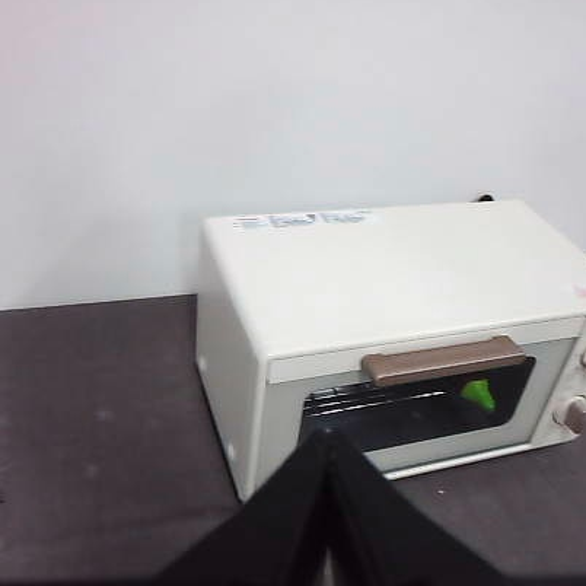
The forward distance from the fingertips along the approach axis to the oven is 37 centimeters.
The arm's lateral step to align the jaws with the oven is 7 centimeters to the right.
